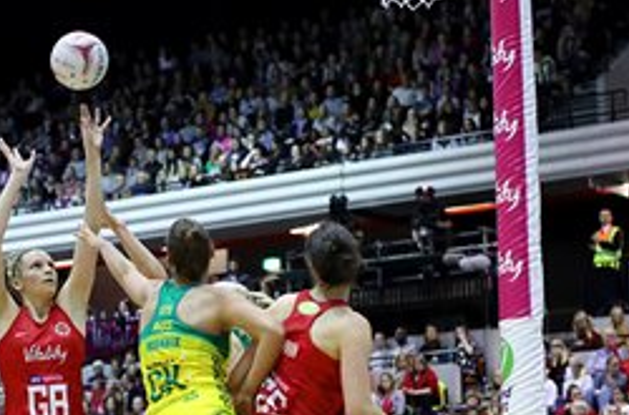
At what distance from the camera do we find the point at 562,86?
30.6m

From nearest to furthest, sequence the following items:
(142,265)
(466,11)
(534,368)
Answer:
(534,368) < (142,265) < (466,11)

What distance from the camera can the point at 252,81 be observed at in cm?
3558

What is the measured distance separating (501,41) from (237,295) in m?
1.35

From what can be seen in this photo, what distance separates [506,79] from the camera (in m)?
6.52

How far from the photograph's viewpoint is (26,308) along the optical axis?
8.65 metres

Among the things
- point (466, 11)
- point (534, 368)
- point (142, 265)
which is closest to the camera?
point (534, 368)

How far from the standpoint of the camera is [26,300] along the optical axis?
8633 millimetres

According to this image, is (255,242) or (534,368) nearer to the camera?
(534,368)

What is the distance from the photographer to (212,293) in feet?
23.0

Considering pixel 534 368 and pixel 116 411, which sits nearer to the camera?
pixel 534 368

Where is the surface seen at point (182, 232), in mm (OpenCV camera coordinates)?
(-497, 94, 7113)

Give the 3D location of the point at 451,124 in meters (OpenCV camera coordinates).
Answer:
(2.22, -1.34, 30.97)

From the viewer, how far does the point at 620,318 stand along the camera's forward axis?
2255 centimetres

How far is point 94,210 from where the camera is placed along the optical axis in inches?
318

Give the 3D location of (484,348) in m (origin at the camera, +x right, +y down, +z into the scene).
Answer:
(2.20, 1.83, 24.58)

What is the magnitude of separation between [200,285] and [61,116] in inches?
1229

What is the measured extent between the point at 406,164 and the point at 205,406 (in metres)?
24.1

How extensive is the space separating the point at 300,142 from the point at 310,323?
85.8 ft

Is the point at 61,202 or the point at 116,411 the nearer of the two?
the point at 116,411

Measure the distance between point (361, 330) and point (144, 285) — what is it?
102 cm

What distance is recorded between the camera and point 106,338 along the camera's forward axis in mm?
29830

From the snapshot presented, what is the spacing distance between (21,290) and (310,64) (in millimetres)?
26142
